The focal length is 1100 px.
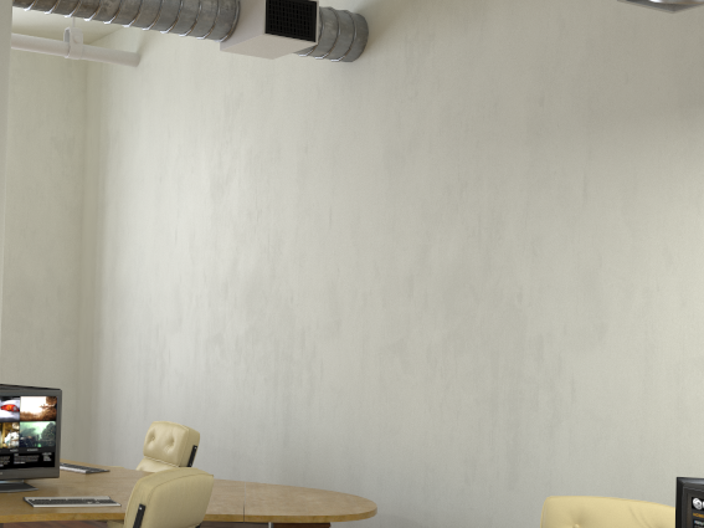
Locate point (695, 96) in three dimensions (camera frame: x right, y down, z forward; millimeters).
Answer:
(1517, -761, 5633)

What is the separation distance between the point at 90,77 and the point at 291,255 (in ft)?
12.5

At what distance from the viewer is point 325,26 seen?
7.19 meters

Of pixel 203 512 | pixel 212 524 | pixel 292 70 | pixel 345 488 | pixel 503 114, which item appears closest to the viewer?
pixel 203 512

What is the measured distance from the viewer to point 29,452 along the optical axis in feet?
19.6

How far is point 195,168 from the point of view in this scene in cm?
895

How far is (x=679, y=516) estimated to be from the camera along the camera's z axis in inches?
138

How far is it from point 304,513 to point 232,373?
2713 mm

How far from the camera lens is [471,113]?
668cm

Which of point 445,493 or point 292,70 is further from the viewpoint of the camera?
point 292,70

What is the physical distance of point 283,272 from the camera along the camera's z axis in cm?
795

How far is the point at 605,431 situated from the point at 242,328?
317 centimetres

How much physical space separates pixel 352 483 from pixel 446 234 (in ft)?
5.70

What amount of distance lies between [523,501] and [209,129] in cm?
402

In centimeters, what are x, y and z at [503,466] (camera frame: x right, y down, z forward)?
(79, 110, 633)

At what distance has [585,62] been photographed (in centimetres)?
611

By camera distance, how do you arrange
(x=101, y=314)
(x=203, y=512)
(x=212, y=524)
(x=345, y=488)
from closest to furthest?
(x=203, y=512) → (x=212, y=524) → (x=345, y=488) → (x=101, y=314)

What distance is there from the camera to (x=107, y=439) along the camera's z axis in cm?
986

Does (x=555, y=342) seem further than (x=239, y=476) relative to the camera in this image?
No

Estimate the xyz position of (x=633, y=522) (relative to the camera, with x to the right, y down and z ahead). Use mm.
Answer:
(1125, 1072, 4957)

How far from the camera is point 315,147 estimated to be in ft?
25.4

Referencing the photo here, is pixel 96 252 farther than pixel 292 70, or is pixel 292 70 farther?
pixel 96 252

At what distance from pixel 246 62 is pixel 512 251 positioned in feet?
9.90
